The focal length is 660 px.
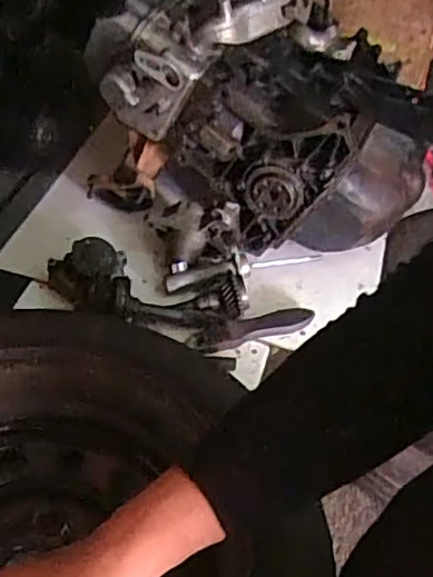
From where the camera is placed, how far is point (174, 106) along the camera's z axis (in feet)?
3.049

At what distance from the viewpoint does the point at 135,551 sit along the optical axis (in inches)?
13.80

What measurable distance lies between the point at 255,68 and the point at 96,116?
10.26 inches

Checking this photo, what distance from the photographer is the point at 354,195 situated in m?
0.945

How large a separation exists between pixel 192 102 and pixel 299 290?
1.013ft

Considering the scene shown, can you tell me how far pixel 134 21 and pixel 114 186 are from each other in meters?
0.240

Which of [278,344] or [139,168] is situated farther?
[139,168]

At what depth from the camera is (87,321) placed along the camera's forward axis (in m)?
0.717

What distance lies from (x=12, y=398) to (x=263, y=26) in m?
0.574

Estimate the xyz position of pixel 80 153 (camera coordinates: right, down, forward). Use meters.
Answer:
(-0.220, -0.213, 1.108)

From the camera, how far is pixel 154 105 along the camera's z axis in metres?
0.924

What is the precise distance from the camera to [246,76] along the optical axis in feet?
3.117

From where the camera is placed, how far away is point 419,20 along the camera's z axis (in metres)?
1.199

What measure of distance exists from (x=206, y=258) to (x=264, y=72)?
0.271m

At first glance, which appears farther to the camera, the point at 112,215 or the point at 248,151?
the point at 112,215

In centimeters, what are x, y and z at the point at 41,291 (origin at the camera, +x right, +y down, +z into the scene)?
(-25.3, 0.7, 96.4)

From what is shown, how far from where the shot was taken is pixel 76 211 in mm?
1080

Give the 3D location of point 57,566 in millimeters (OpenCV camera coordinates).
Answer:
(-88, 152, 346)

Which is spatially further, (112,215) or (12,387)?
(112,215)

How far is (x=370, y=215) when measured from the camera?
97.7 centimetres

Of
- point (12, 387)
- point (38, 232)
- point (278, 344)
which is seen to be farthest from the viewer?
point (38, 232)

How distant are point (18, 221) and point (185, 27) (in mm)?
381

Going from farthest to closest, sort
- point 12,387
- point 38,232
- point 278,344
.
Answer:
point 38,232 → point 278,344 → point 12,387
